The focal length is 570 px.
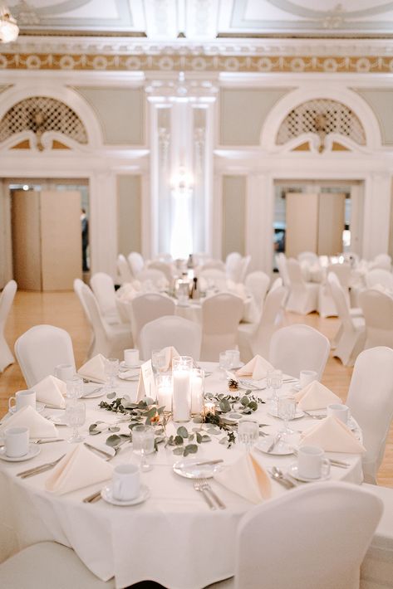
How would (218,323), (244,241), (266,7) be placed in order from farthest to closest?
1. (244,241)
2. (266,7)
3. (218,323)

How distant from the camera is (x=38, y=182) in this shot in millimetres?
11852

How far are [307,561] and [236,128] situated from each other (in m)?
10.5

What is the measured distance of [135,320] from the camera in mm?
5023

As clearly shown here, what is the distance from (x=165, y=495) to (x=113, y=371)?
3.97ft

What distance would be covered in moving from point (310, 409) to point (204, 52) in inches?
383

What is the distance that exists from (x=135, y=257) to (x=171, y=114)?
10.1 ft

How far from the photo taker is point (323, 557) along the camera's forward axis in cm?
158

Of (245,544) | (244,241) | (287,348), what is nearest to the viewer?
(245,544)

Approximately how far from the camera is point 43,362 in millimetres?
3307

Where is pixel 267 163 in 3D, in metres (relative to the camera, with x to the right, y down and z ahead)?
(1.39, -2.60, 11.32)

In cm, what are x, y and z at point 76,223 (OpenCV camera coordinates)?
(-253, -150, 1211)

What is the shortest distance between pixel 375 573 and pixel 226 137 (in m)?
10.1

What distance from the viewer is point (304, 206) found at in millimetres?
11992

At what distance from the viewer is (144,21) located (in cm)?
1009

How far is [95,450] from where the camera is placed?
2.13 metres

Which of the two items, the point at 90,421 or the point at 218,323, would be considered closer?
the point at 90,421

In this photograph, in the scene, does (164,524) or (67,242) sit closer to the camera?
(164,524)

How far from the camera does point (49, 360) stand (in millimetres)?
3350

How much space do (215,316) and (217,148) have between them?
6918mm

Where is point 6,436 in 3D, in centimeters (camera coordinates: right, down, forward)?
(-69, 51, 207)

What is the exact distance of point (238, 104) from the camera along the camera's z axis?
11.2 meters

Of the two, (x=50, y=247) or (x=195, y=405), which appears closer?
(x=195, y=405)
